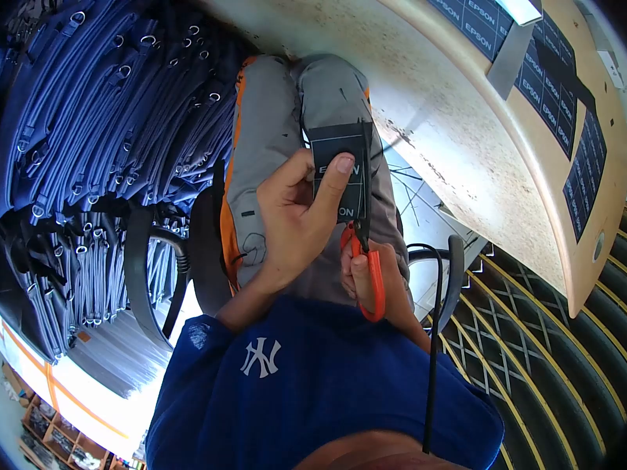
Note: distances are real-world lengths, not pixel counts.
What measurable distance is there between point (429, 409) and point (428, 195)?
3.088ft

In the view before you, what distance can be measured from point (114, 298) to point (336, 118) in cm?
74.9

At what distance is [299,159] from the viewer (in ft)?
0.565

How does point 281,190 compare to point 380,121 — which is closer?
point 281,190

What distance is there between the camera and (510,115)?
0.140 meters

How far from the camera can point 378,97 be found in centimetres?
43.0

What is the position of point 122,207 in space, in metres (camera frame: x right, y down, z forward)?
(-0.479, -0.071, 0.461)

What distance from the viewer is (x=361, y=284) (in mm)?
234

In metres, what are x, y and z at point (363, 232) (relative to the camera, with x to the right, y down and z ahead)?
(0.046, -0.003, 0.219)

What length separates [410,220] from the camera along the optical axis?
957 millimetres

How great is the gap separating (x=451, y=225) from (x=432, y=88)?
2.907 ft

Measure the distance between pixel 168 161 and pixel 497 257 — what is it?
1434mm

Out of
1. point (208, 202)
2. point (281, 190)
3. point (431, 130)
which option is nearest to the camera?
point (281, 190)

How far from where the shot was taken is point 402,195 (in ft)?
3.041

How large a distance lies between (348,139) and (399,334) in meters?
0.258

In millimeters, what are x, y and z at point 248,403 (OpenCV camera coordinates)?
(-55, 145, 164)

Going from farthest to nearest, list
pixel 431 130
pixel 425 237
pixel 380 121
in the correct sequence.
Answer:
1. pixel 425 237
2. pixel 380 121
3. pixel 431 130

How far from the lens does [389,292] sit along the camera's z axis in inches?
9.80

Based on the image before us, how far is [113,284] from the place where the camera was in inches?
19.35

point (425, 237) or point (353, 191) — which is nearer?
point (353, 191)

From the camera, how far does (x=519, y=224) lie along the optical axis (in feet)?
1.138

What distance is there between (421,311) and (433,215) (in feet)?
1.677
